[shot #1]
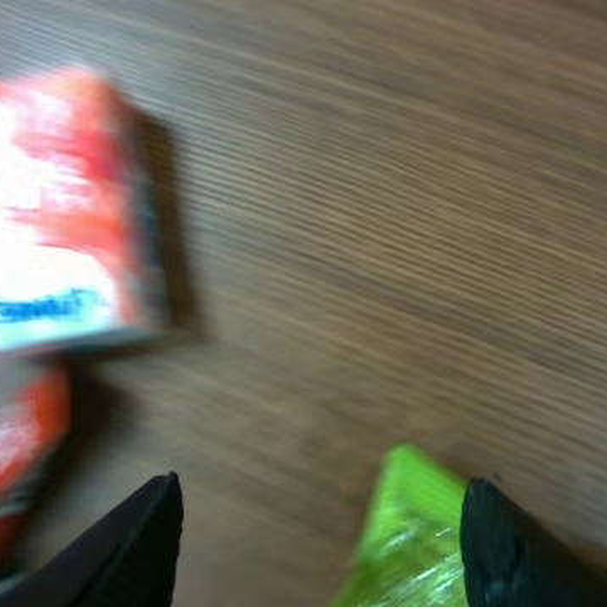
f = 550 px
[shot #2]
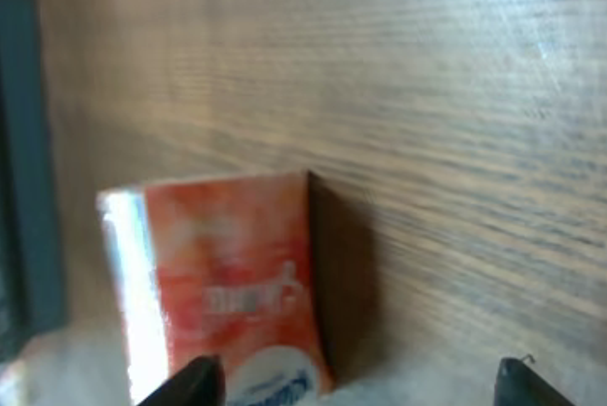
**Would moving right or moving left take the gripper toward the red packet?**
left

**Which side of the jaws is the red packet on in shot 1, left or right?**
left

